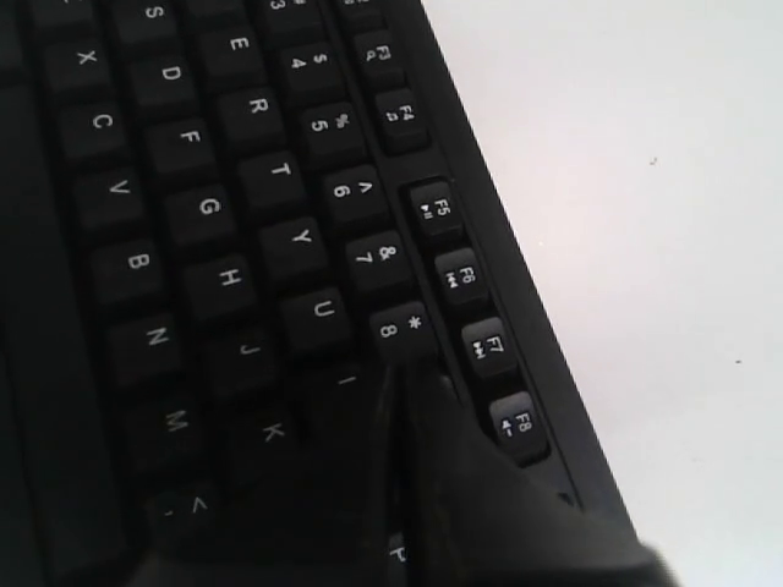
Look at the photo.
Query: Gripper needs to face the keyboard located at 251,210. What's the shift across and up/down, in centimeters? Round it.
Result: left by 4 centimetres and up by 4 centimetres
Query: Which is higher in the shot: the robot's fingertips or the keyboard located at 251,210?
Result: the keyboard located at 251,210
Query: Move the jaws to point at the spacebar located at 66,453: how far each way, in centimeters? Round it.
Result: left by 7 centimetres and down by 1 centimetre
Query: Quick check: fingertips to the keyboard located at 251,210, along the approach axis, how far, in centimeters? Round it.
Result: 4 centimetres
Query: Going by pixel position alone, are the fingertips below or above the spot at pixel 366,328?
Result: below
